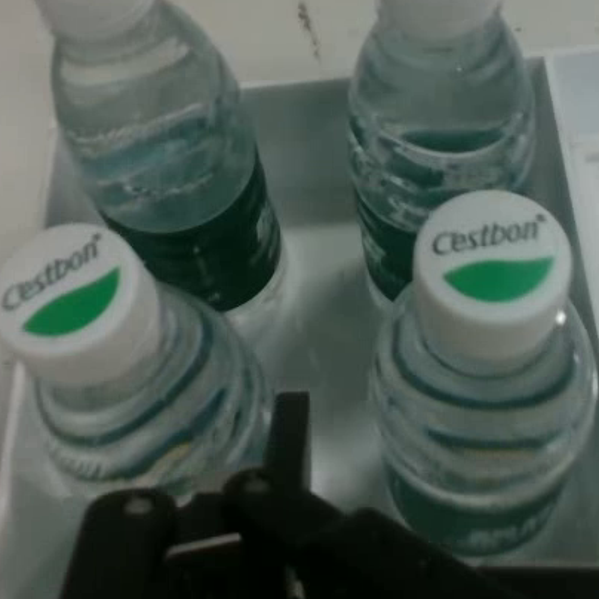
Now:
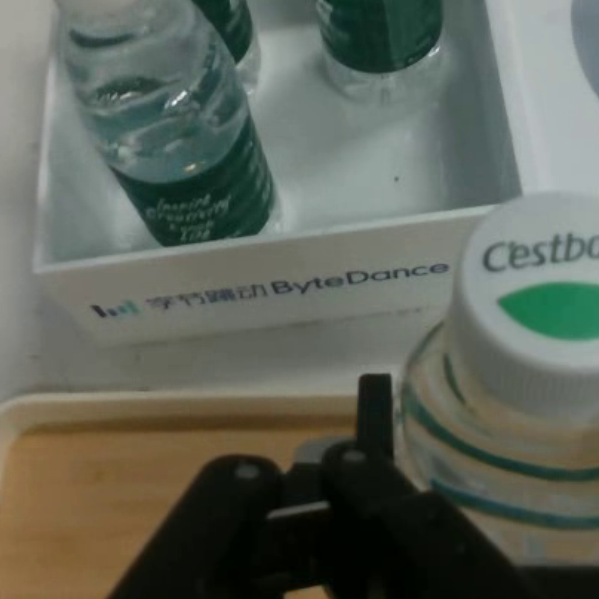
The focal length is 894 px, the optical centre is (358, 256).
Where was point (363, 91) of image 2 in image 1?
hidden
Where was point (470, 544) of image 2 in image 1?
on the gripper
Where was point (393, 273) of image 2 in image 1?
out of view
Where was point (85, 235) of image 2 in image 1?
[55, 530]
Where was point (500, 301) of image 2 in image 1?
moved
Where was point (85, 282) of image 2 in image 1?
out of view
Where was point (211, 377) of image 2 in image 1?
out of view
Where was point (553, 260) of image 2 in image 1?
moved
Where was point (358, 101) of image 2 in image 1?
hidden
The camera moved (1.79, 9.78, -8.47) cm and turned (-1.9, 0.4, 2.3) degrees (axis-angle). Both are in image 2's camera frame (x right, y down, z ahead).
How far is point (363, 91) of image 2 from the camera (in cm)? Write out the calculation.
Match in image 1: hidden, so can't triangulate
Depth ≈ 44.4 cm
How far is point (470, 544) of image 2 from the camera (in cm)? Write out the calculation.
Match in image 1: it moves with the camera, so can't triangulate
Depth ≈ 10.2 cm
